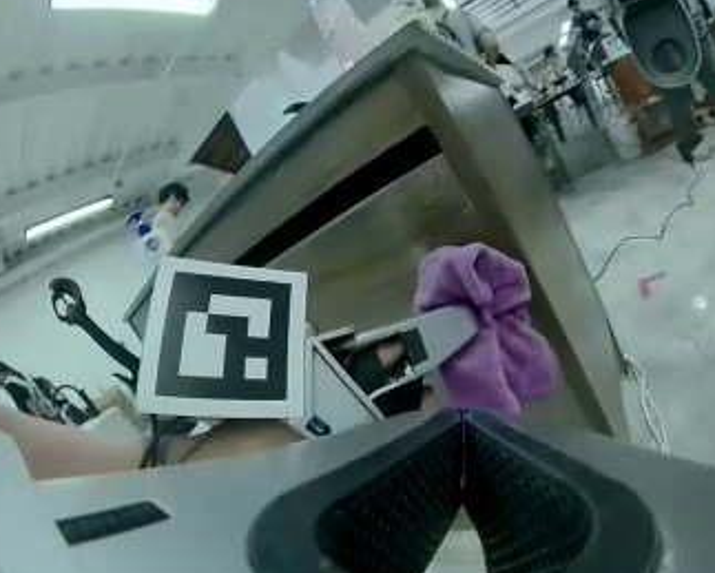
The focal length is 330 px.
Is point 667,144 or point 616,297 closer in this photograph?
point 616,297

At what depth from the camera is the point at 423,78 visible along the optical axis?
0.671 feet

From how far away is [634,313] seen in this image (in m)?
0.767

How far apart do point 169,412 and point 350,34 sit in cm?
35.4

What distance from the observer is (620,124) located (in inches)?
69.32

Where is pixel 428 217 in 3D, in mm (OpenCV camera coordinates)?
(55, -54, 258)

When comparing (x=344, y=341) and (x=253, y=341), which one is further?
(x=344, y=341)

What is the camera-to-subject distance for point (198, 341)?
0.456ft

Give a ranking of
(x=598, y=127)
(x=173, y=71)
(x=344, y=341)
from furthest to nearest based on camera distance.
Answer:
(x=173, y=71) > (x=598, y=127) > (x=344, y=341)

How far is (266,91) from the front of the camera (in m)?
3.382

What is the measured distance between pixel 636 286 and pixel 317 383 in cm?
114.0

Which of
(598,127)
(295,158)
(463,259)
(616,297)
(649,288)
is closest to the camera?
(463,259)

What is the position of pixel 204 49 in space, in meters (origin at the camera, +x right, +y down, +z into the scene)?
(-1.666, -2.243, 2.923)

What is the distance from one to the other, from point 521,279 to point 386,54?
0.610 feet

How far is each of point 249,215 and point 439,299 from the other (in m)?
0.231

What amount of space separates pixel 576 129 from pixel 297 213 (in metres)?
3.159

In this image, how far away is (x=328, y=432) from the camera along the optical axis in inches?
5.58

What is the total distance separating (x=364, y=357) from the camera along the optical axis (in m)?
0.175

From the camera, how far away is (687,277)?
2.278 feet

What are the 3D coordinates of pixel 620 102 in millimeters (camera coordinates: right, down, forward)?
(1817, -1325, 1673)

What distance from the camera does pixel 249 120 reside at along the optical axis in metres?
3.862

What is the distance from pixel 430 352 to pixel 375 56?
203 mm

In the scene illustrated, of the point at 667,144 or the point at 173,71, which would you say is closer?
the point at 667,144
